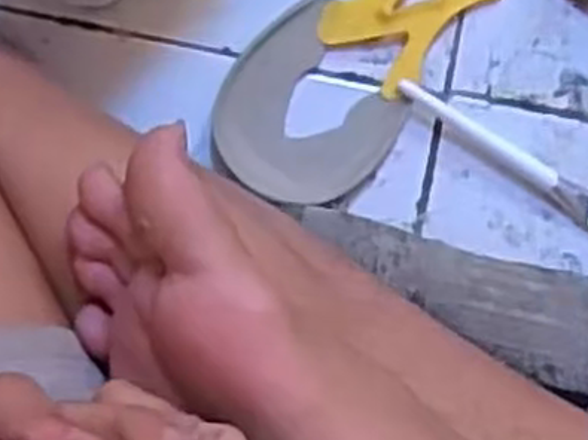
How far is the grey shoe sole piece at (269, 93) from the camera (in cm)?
49.6
